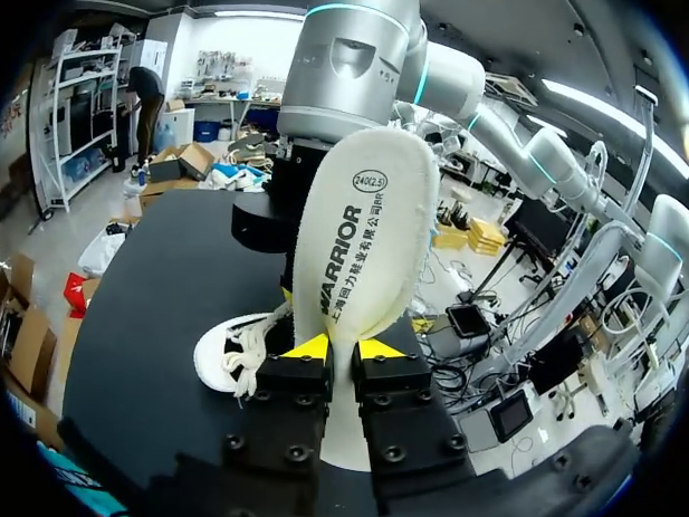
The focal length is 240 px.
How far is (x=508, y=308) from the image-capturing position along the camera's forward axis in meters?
1.891

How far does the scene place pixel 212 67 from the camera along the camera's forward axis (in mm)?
2827

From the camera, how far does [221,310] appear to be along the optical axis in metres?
0.375

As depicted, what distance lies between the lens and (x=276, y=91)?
3.559 meters

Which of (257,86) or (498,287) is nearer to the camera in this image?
(498,287)

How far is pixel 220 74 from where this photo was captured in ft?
9.811

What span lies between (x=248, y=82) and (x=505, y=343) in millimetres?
5248

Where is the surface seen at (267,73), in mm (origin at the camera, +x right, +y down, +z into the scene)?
(-1481, -3511, 3289)

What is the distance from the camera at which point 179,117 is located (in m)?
2.256

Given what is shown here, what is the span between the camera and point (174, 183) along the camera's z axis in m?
1.056

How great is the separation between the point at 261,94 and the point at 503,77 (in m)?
4.632

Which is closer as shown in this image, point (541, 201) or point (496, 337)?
point (496, 337)

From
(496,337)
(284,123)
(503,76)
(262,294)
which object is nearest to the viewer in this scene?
(284,123)

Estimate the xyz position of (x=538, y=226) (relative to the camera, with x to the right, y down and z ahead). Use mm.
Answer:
(1289, -199, 1164)

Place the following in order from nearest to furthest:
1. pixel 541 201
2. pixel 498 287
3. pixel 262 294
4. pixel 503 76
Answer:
1. pixel 262 294
2. pixel 541 201
3. pixel 498 287
4. pixel 503 76

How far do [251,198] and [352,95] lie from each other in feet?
0.381

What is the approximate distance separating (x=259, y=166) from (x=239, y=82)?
3.773 meters

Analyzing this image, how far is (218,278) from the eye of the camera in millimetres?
426

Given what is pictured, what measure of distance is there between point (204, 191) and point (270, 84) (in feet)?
14.029

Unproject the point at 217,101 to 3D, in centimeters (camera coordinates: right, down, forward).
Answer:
(-227.3, -276.6, 304.2)

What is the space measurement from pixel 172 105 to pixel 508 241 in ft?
18.117

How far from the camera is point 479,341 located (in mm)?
1053

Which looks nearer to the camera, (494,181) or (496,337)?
(496,337)
